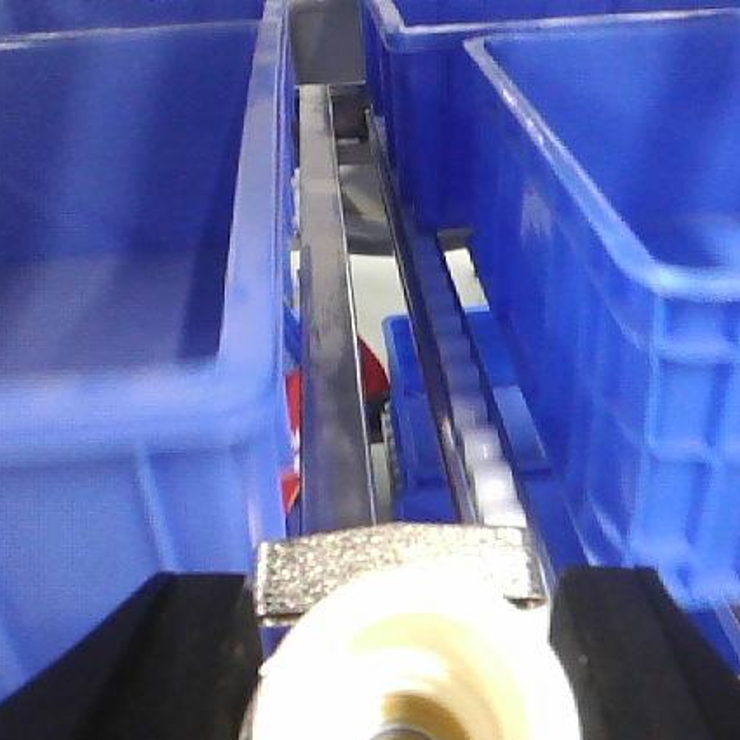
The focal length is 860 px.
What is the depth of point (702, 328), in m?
0.313
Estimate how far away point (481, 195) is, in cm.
61.8
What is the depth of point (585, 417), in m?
0.416
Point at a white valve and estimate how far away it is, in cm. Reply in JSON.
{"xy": [415, 704], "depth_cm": 10.7}
